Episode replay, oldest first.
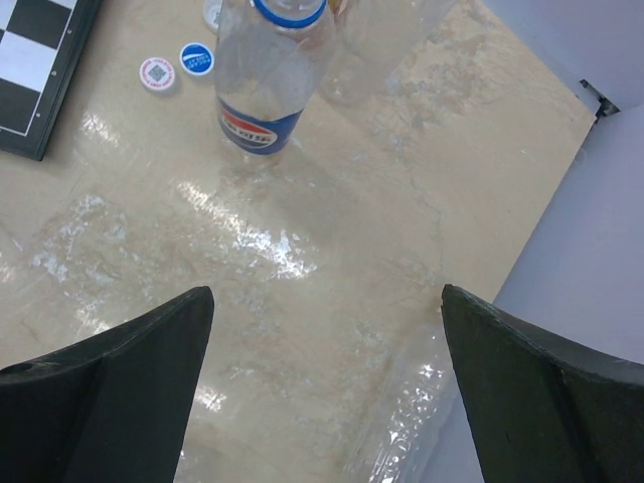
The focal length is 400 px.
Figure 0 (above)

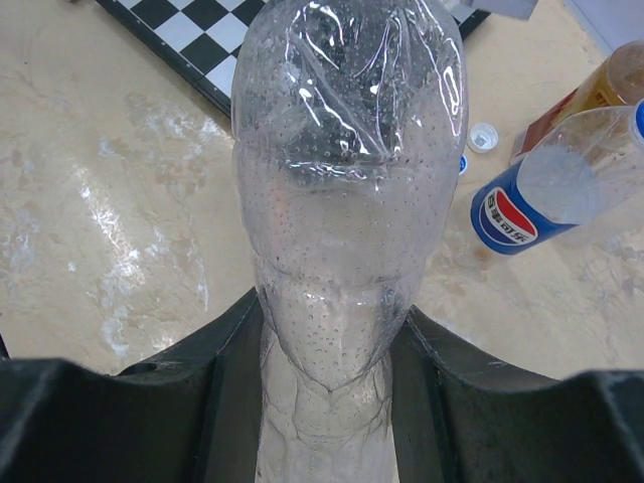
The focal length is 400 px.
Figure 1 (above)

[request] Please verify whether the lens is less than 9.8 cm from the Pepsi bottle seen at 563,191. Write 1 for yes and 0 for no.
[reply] 0
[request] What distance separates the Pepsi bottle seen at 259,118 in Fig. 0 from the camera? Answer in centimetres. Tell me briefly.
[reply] Maybe 22.9 cm.
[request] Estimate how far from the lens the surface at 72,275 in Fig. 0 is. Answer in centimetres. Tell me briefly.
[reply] Approximately 32.2 cm.
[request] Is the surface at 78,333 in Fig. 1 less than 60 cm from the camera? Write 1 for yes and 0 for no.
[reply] 1
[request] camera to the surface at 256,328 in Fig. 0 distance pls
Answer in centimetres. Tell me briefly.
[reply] About 36.2 cm.
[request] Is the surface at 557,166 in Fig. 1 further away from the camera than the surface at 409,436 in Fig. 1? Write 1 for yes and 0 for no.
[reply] 1
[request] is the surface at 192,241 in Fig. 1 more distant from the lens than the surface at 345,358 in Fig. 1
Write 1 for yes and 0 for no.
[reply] 1
